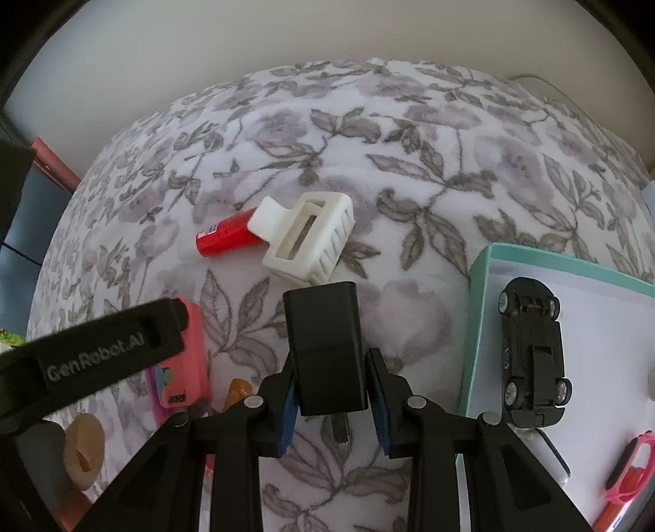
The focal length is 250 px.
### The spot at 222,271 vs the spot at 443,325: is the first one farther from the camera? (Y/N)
Y

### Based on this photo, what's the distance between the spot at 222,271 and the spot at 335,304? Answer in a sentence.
From the spot at 222,271 to the spot at 335,304 it is 4 inches.

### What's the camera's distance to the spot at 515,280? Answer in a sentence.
By my estimate, the spot at 515,280 is 4 inches from the camera.

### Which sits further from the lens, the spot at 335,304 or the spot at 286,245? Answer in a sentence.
Of the pair the spot at 286,245 and the spot at 335,304, the one farther out is the spot at 286,245.

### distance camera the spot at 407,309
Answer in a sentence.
In camera coordinates, the spot at 407,309 has a depth of 5 inches.

